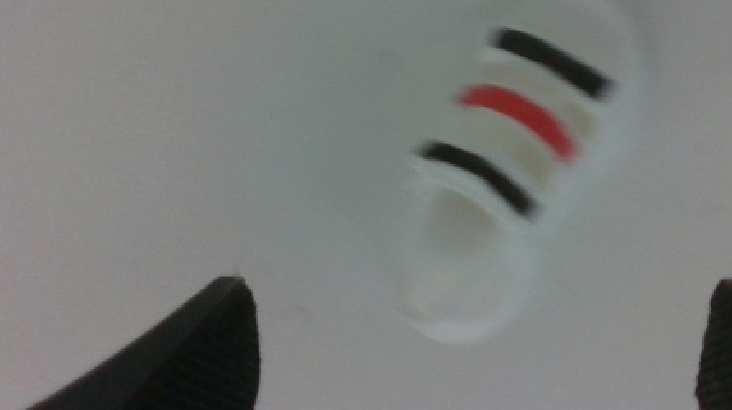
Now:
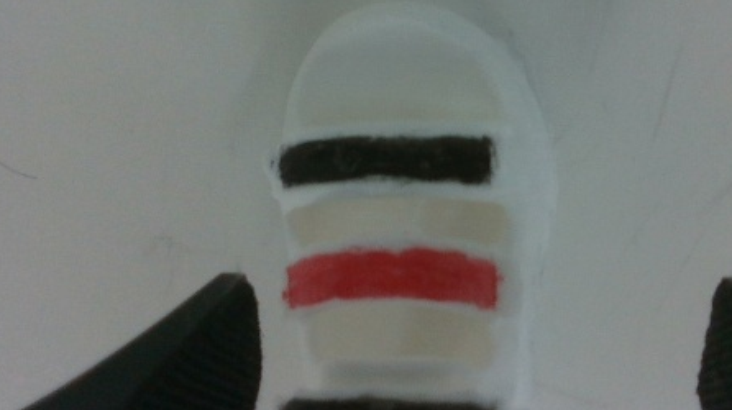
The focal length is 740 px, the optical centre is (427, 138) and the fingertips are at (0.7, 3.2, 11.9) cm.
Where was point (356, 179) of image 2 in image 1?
[533, 60]
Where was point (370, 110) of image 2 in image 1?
[558, 37]
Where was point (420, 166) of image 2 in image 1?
[568, 72]
